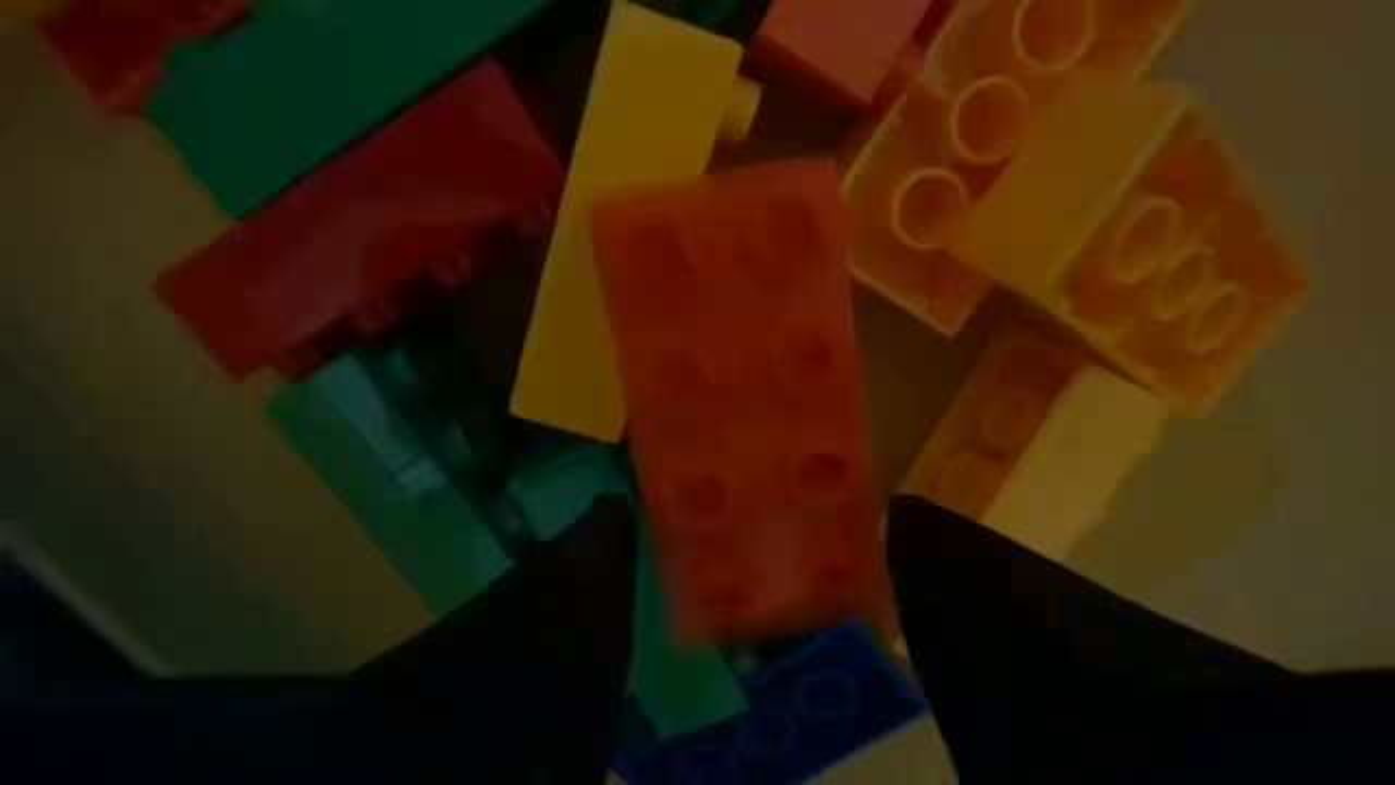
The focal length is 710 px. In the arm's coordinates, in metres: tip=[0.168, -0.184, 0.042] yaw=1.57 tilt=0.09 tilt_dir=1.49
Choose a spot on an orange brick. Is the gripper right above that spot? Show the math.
Orange brick: pixel (737, 415)
Where the gripper would land: (767, 521)
Gap right in the image ≈ -0.006 m
Gap up in the image ≈ 0.021 m
Image right, in the arm's axes = (cos(yaw), sin(yaw)) = (cos(1.57), sin(1.57)) = (0.001, 1.000)
Image up, in the arm's axes = (-sin(yaw), cos(yaw)) = (-1.000, 0.001)
Move = gap right * image right + gap up * image up = -0.006 * (0.001, 1.000) + 0.021 * (-1.000, 0.001) = (-0.021, -0.006) m
Goal = tip + move = (0.168, -0.184) + (-0.021, -0.006) = (0.147, -0.190) m
Length of the move = sqrt((-0.021)^2 + (-0.006)^2) = 0.022 m
Lined up (within 0.02 m)? 0.022 >= 0.02, so no
